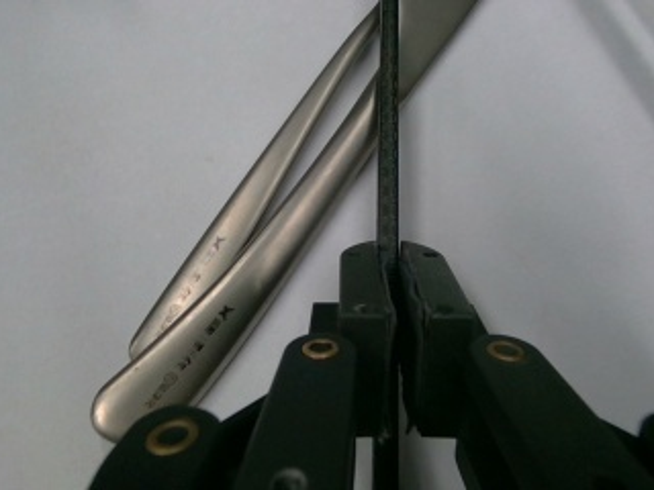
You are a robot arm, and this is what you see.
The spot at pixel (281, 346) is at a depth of 11.1 cm.
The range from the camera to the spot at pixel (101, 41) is 14.6 cm.
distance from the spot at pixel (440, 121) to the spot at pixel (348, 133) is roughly 2.8 cm
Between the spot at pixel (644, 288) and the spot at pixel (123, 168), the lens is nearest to the spot at pixel (644, 288).
